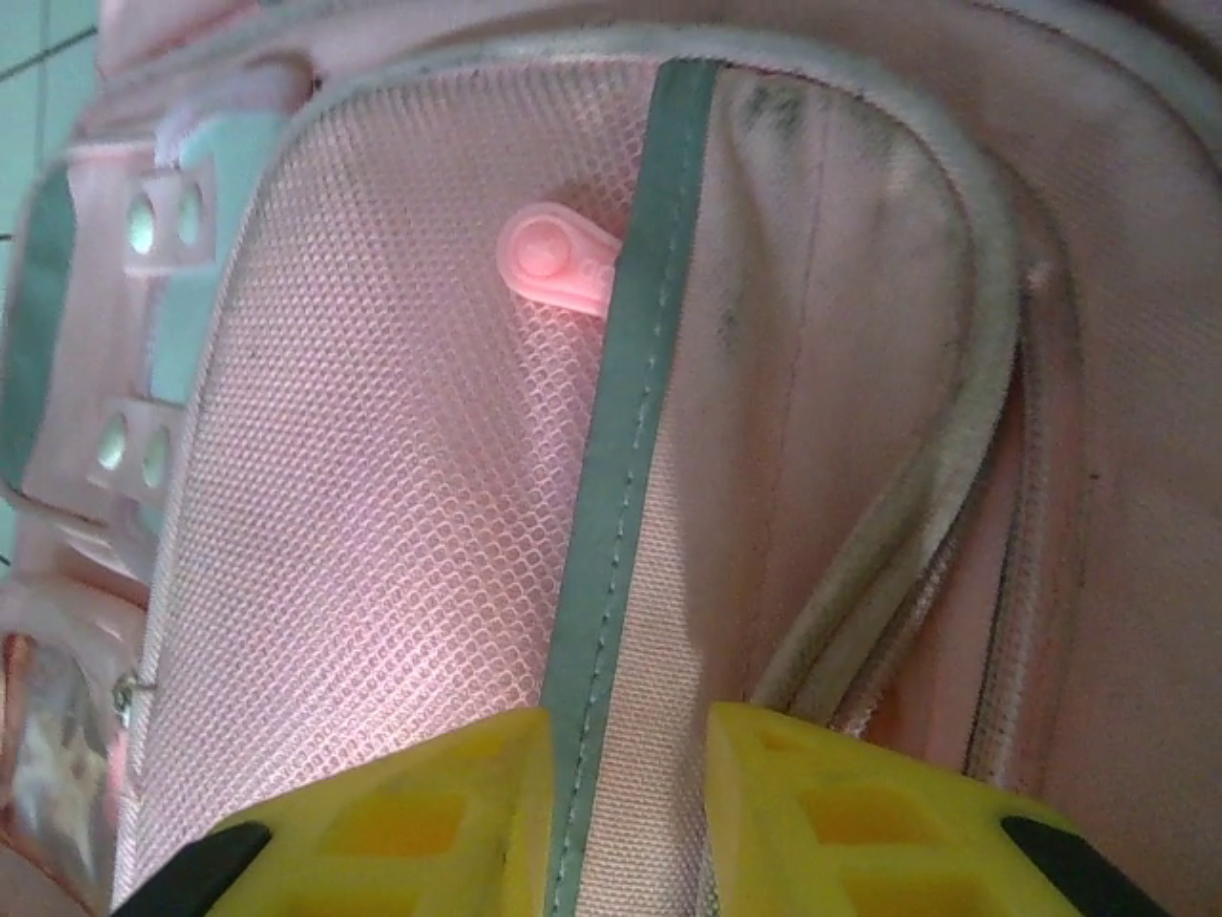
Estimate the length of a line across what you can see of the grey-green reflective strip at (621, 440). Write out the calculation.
Real span ≈ 9.9 cm
Endpoints: (553, 829), (689, 60)
Span in pixels = sqrt((689 - 553)^2 + (829 - 60)^2) = 781 px
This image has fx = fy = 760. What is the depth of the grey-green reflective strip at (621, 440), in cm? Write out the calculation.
Depth = focal length * real span / span in pixels = 760 * 9.9 / 781 = 9.6 cm
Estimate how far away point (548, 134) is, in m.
0.106
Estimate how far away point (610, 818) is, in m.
0.091
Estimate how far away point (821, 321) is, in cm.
9.4
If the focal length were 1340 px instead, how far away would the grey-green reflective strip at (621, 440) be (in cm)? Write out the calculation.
Depth = focal length * real span / span in pixels = 1340 * 9.9 / 781 = 17.0 cm
